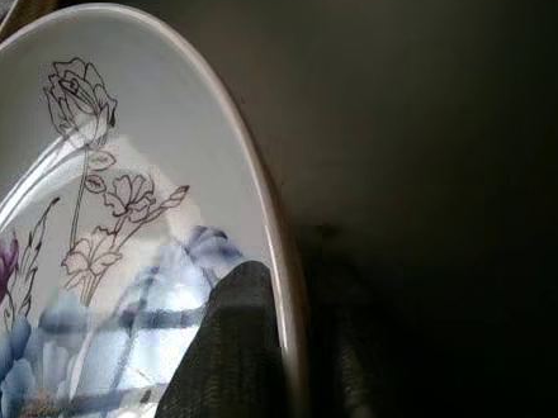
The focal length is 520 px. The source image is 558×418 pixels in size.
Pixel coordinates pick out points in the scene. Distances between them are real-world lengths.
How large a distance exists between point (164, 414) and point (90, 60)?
11.0 centimetres

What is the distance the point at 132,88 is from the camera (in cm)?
13.9

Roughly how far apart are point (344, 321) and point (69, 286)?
10.5cm

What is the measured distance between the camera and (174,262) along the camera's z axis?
0.123 m

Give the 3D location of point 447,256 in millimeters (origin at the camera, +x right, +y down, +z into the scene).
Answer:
(36, 10, 112)

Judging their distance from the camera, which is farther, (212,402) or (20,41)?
(20,41)

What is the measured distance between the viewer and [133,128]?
14.3 centimetres

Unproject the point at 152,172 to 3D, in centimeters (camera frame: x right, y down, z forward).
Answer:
(-3.4, -1.0, 13.6)

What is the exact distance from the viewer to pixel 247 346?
6.7cm

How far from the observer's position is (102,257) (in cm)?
13.9

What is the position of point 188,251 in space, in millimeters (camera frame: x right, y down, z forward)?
(-22, 10, 121)

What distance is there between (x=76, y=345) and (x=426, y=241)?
9.5cm

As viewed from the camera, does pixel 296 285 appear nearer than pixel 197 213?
Yes

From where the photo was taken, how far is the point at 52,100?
0.155 metres

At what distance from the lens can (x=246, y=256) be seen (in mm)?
108

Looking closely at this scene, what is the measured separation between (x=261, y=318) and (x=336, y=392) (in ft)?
0.051

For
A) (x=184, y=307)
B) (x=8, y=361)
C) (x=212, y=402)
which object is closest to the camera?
(x=212, y=402)

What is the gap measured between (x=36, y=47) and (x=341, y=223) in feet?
0.329

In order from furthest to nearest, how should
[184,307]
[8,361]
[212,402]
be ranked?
[8,361]
[184,307]
[212,402]

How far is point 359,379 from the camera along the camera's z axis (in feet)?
0.198

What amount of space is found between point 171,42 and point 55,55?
1.92 inches

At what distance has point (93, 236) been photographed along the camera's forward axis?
0.144 meters
